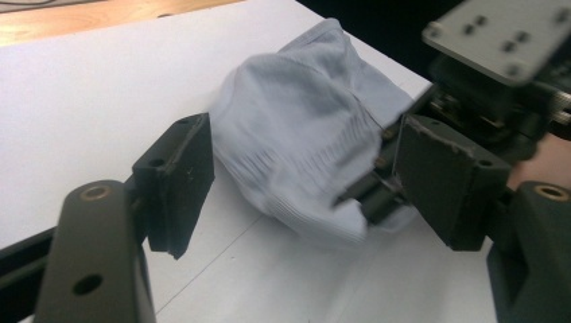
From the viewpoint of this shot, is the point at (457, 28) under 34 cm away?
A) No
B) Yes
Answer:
B
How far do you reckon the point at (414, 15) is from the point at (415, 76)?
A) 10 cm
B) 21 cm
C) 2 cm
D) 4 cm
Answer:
B
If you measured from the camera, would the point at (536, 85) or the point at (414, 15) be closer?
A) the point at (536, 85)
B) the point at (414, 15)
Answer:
A
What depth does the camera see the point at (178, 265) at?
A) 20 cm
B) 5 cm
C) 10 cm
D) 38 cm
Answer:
A
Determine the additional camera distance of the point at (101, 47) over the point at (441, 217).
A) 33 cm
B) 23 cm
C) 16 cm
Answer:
B
